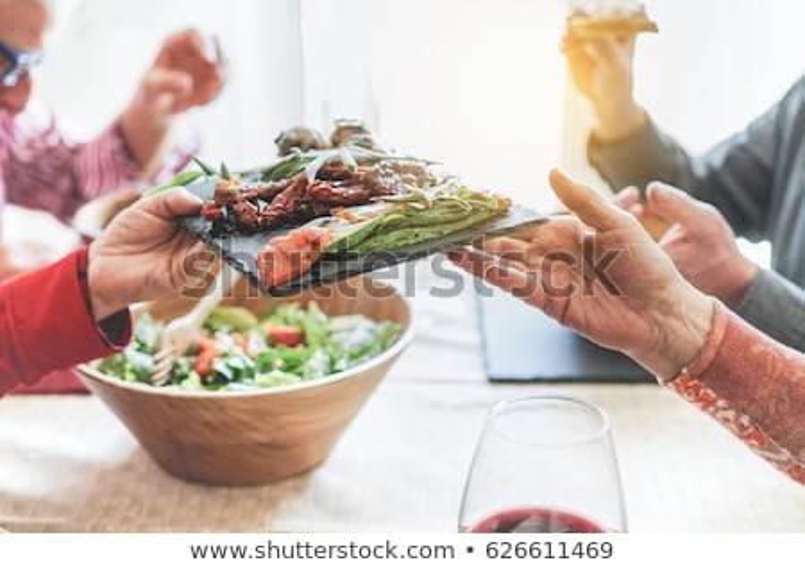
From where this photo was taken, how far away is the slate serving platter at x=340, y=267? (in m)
1.2 m

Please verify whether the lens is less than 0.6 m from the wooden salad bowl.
no

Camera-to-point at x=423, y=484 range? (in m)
1.5 m

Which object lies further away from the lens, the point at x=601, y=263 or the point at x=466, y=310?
the point at x=466, y=310

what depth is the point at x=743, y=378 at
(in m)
1.4 m

